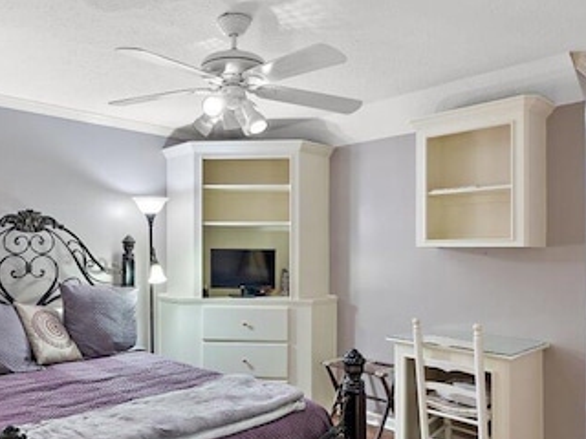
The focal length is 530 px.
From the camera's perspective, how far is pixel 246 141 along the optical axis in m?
4.43

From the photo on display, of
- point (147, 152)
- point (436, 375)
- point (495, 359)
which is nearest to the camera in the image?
point (495, 359)

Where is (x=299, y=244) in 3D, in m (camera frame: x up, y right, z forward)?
(-0.21, 0.03, 4.37)

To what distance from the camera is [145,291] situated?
4.44m

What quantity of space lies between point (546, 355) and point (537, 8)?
6.77 ft

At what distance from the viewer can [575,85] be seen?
11.0 feet

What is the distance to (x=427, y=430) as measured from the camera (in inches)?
135

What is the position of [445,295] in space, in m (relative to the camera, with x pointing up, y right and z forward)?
(-0.56, 1.08, 4.00)

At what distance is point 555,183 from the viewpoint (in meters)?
3.50

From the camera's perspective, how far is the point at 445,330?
13.0 ft

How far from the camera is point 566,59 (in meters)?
3.25

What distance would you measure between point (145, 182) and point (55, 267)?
1115 millimetres

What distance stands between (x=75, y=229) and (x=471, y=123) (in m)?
2.94

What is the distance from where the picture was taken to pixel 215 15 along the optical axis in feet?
8.15

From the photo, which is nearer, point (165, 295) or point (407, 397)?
point (407, 397)

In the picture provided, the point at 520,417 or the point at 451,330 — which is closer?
the point at 520,417

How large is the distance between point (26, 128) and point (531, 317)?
372 centimetres

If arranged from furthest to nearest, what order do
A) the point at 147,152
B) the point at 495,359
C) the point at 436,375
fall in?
the point at 147,152
the point at 436,375
the point at 495,359

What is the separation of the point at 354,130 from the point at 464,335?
1.80 metres

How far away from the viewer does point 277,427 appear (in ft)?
7.66

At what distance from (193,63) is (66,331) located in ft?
6.25

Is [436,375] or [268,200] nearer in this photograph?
[436,375]

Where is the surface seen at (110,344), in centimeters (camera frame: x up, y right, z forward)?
(-85, -125, 341)
